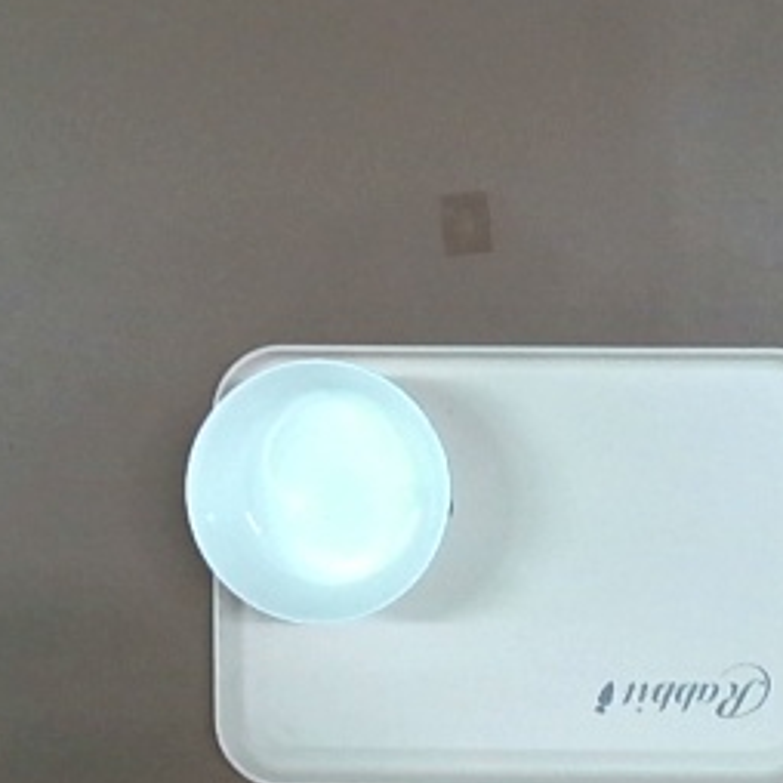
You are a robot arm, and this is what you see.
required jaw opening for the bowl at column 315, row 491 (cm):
11.9
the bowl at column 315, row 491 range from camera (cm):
57.5
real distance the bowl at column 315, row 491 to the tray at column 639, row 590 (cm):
16.6
